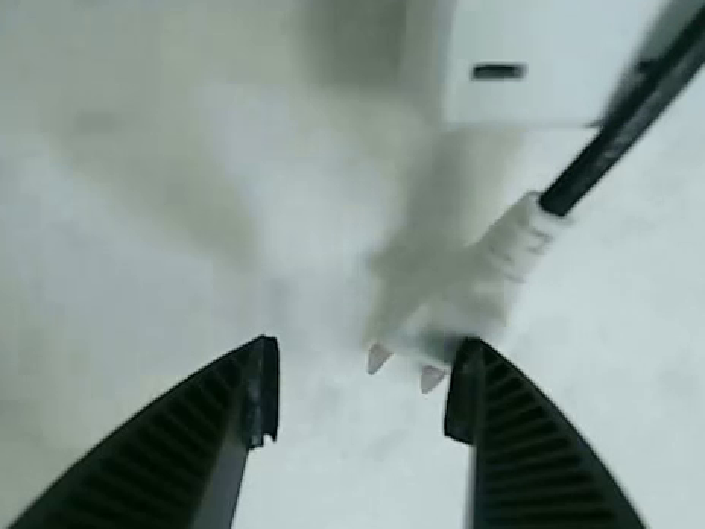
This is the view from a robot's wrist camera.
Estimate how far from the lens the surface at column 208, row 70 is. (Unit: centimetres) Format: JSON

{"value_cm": 11.6}

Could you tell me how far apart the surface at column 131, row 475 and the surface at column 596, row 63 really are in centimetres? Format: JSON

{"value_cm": 8.3}

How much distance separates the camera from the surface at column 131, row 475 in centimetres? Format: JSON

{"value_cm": 9.3}

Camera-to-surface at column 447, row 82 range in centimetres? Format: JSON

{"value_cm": 9.3}

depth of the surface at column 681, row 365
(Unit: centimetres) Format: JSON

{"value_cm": 14.6}

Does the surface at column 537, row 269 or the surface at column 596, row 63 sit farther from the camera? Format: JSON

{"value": "surface at column 537, row 269"}

